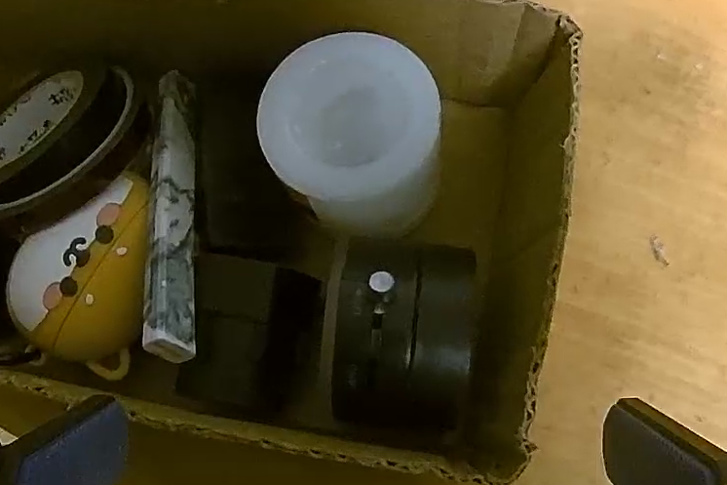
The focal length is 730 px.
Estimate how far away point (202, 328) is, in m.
0.22
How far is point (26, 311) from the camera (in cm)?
22.3
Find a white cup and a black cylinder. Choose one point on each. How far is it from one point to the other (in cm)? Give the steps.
White cup: at (350, 132), depth ≈ 21.1 cm
Black cylinder: at (403, 330), depth ≈ 19.5 cm
Offset across the image ≈ 5.7 cm
Depth offset = 21.1 - 19.5 = 1.6 cm
Distance = √(offset across the image² + depth offset²) = √(5.7² + 1.6²) = 5.9 cm
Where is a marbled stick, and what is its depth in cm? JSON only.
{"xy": [173, 222], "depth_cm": 23.2}
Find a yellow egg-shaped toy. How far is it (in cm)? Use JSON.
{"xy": [76, 282], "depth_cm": 22.3}
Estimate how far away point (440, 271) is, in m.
0.20
